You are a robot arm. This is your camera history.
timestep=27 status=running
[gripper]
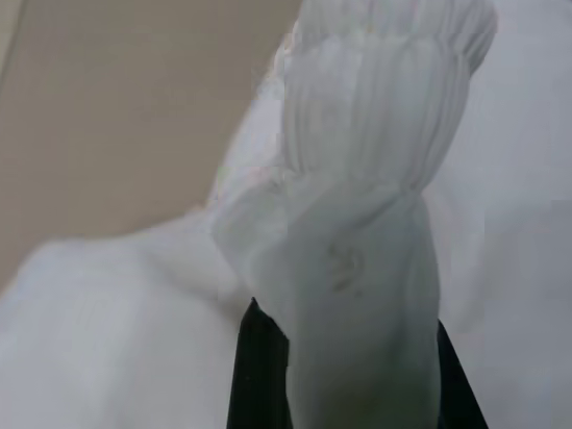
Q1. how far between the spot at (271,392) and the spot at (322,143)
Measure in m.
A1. 0.041

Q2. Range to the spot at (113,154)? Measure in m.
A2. 0.237

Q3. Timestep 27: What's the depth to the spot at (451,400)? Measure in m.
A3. 0.064

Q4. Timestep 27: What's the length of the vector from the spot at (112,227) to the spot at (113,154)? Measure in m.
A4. 0.046

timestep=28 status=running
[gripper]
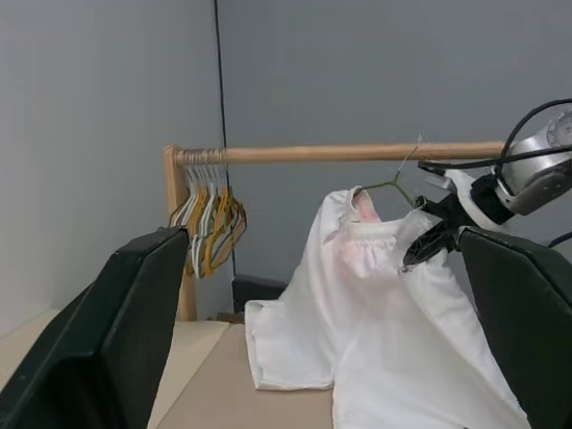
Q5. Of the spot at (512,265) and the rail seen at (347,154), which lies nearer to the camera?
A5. spot at (512,265)

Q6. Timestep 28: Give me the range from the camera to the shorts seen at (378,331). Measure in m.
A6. 0.550

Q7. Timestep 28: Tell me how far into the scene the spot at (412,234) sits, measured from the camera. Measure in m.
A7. 0.499

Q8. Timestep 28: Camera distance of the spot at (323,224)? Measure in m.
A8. 0.602

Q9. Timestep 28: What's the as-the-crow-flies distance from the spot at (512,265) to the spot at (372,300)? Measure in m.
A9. 0.488

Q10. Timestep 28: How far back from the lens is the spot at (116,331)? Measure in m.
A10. 0.063

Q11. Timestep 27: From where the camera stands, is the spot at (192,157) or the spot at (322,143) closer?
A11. spot at (322,143)

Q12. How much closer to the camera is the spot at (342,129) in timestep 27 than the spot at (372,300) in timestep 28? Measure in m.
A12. 0.484

